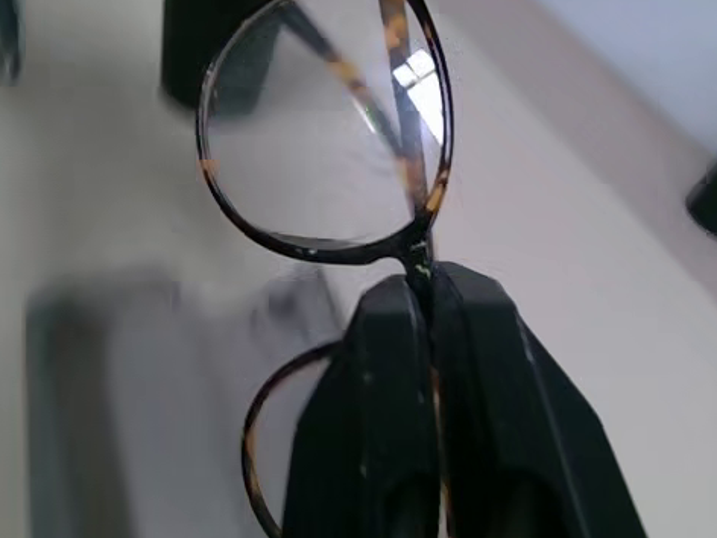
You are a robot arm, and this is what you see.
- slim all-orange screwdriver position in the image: No slim all-orange screwdriver in view
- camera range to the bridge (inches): 4.2
